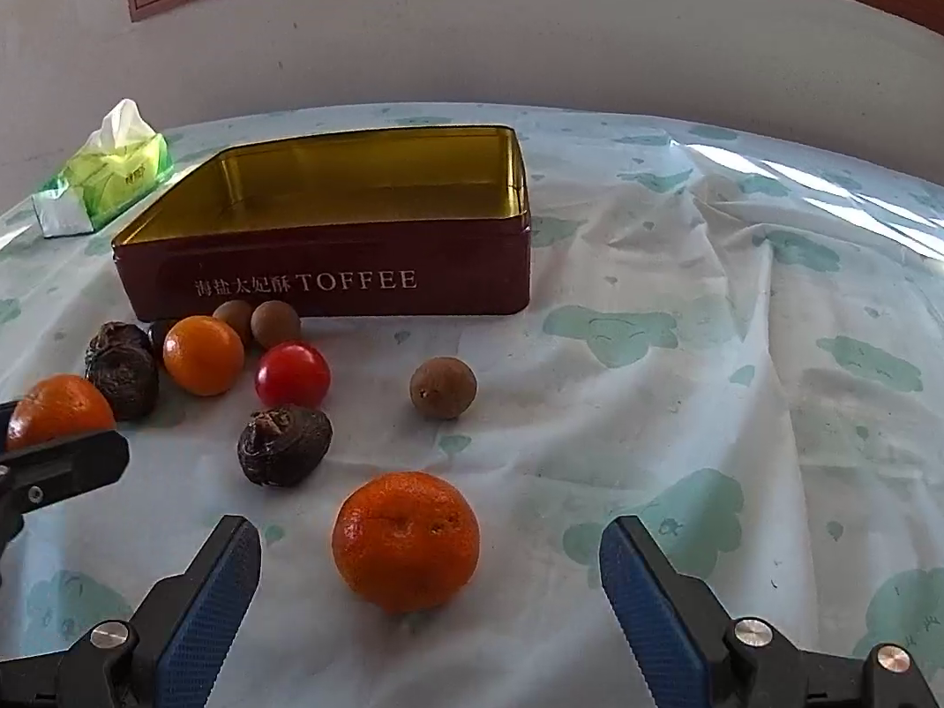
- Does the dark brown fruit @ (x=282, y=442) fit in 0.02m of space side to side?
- no
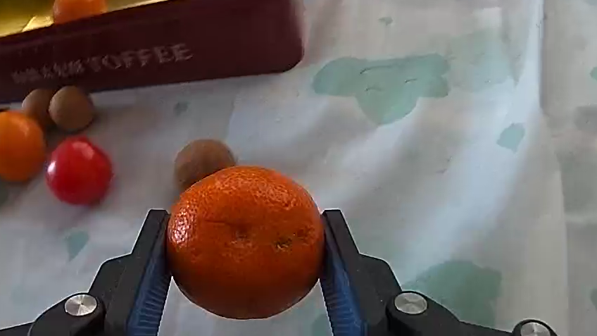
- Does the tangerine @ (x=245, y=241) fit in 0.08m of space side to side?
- yes
